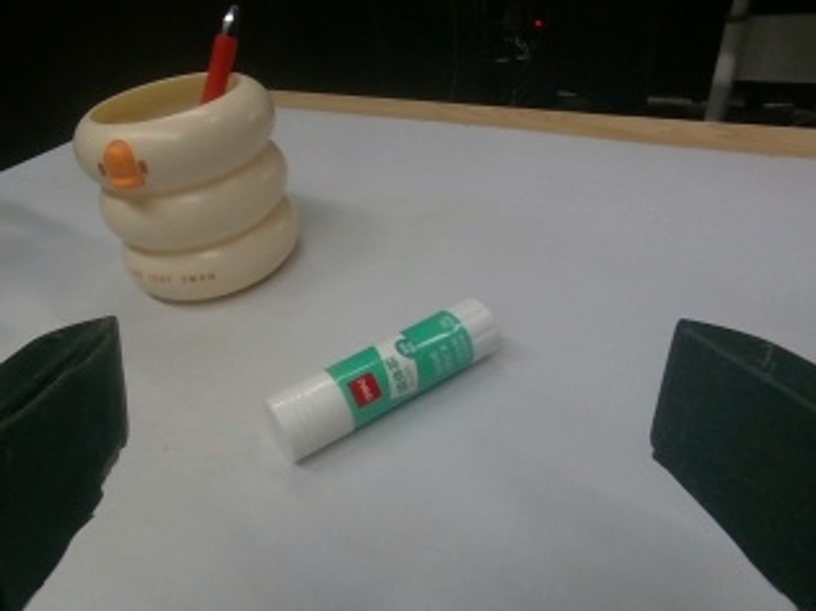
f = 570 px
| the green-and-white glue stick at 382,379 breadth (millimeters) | 23 |
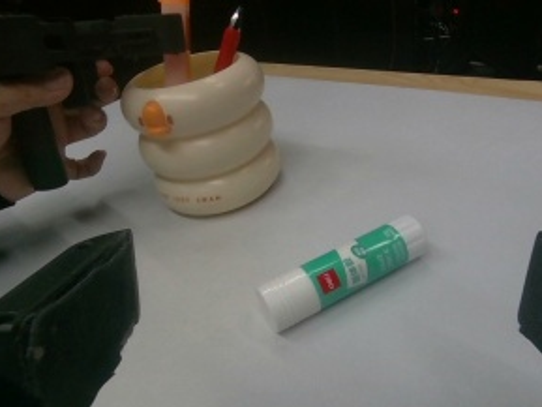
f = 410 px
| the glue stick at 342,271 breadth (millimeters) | 25 |
